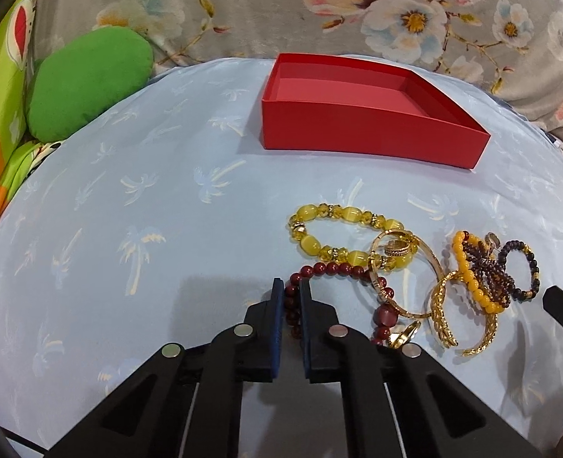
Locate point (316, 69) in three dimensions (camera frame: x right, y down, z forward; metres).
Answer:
(0.057, -0.271, 0.332)

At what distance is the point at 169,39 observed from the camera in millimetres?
395

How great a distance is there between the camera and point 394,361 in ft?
0.213

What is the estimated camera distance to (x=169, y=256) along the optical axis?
0.143 m

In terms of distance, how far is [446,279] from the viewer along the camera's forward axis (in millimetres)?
118

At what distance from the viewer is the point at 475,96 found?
0.333 meters

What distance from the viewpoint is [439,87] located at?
0.340m

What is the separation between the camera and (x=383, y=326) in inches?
4.39

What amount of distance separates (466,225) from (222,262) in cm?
19.1

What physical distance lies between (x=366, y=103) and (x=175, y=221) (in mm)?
294

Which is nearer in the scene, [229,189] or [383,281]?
[383,281]

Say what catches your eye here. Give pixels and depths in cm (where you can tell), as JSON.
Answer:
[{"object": "empty red box", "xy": [367, 100], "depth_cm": 29.7}, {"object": "pale blue palm-print cloth", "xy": [137, 204], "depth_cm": 17.2}, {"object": "dark red bead bracelet", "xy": [329, 271]}]

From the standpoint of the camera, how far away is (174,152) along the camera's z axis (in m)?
0.211

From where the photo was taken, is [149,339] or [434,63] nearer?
[149,339]

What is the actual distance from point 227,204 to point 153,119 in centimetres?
21.8

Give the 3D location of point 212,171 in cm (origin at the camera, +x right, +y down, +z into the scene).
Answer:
(-5.9, -4.9, 19.2)

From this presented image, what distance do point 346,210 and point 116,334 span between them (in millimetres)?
173

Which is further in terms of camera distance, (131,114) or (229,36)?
(229,36)
